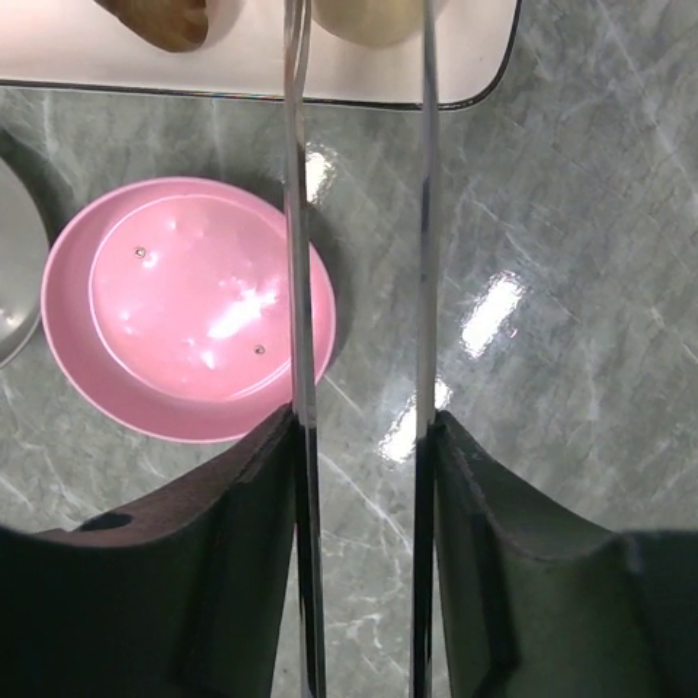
How far do the fingertips need to slide left or right to match up with the food at x=175, y=25? I need it in inches. Round it.
3 inches left to line up with the food at x=175, y=25.
The food at x=175, y=25 — depth? I need it in inches. Round it.
That's 8 inches.
For alignment with the white tray at x=16, y=42, would you move the gripper left or right?
I'm going with left.
How much more must the gripper move forward for its fingers to be level with the white tray at x=16, y=42? I need it in inches. Round it.
5 inches.
